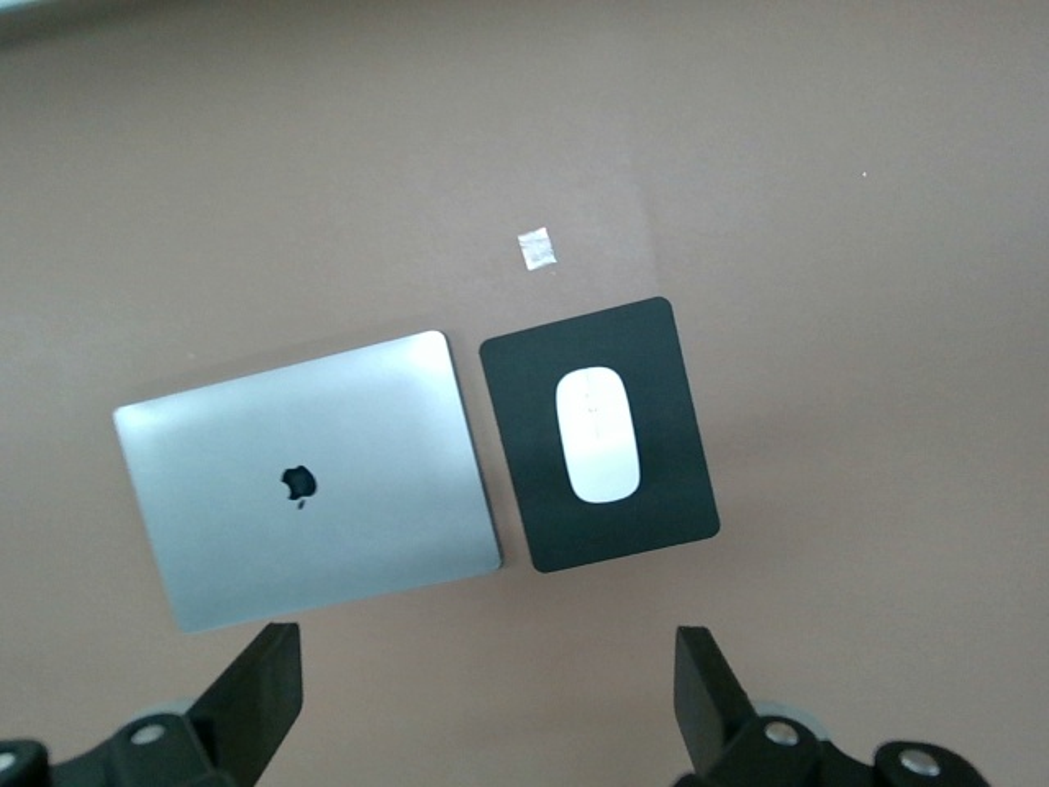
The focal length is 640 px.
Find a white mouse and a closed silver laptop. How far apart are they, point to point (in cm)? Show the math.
White mouse: at (597, 436), depth ≈ 53.2 cm
Closed silver laptop: at (313, 476), depth ≈ 54.6 cm
Gap across the image ≈ 24.5 cm
Depth gap = 54.6 − 53.2 = 1.4 cm
Straight-line distance = √(gap across the image² + depth gap²) = √(24.5² + 1.4²) = 24.5 cm
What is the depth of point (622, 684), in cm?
55.9
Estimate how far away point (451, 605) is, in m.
0.56
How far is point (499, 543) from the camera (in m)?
0.55
